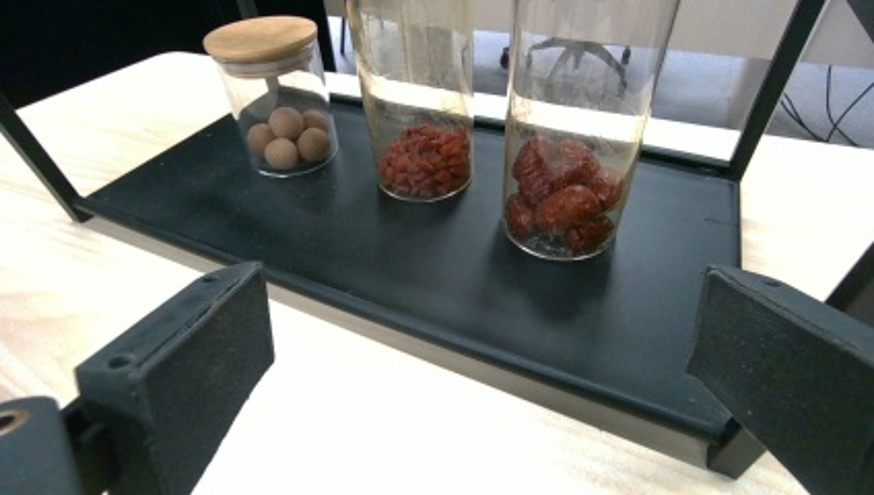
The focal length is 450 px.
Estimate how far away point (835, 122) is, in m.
1.50
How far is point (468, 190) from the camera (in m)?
0.29
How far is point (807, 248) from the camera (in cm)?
24.8
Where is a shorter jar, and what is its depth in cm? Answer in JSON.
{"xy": [262, 48], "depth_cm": 25.2}
